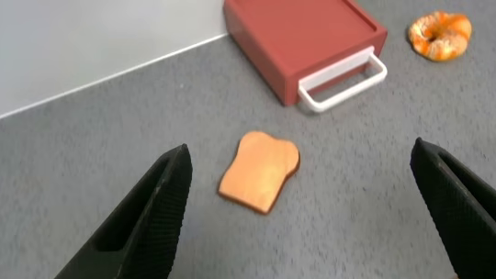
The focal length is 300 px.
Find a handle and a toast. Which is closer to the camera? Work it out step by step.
Handle: at (365, 56), depth ≈ 49.4 cm
Toast: at (267, 160), depth ≈ 43.5 cm
Compare the depths: 43.5 < 49.4
Closer: toast
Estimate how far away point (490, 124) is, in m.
0.49
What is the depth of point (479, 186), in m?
0.09
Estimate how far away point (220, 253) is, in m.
0.40
